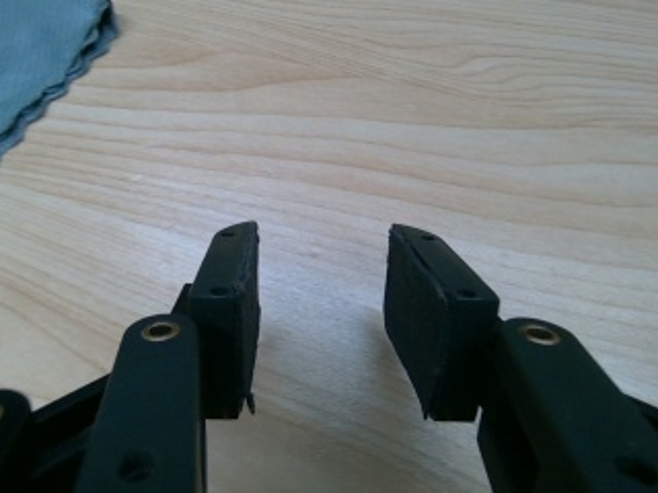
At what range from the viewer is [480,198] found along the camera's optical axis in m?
0.141

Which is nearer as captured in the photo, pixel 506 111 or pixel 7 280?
pixel 7 280

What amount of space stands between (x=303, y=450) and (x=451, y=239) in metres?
0.071

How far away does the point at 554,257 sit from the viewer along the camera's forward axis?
5.14 inches

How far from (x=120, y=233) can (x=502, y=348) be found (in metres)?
0.111

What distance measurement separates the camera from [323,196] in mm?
140

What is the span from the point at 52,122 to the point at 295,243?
10.5 cm

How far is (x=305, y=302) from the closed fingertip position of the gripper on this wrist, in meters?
0.012

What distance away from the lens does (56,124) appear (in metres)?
0.155

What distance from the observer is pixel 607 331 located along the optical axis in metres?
0.120

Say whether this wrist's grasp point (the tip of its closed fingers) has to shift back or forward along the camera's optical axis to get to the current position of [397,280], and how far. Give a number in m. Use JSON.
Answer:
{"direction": "back", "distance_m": 0.020}

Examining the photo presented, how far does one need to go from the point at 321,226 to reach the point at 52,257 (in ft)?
0.267

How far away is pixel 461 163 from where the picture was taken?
14.8 centimetres

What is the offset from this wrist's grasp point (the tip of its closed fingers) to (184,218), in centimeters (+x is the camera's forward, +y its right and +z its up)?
(2.2, -4.3, 1.7)

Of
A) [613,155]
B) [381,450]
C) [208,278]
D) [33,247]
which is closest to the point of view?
[208,278]

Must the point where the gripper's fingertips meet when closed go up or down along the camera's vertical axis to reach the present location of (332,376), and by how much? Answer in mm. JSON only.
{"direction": "down", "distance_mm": 24}

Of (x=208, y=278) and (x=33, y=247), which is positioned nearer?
(x=208, y=278)

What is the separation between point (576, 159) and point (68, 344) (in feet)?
0.531

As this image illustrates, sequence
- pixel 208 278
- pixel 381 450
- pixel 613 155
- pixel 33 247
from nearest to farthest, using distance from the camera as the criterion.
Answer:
pixel 208 278 < pixel 381 450 < pixel 33 247 < pixel 613 155

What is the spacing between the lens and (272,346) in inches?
4.51

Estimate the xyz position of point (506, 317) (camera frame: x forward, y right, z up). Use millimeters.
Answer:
(121, 46, -19)

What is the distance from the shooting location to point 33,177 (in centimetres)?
14.2

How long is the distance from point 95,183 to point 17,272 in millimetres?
37

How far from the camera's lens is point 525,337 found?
7.0 centimetres

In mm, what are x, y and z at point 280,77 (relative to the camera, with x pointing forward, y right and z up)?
(169, -19, 65)

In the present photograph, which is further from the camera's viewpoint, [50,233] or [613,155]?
[613,155]

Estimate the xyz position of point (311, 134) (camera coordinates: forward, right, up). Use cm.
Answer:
(15.3, -0.6, 3.8)
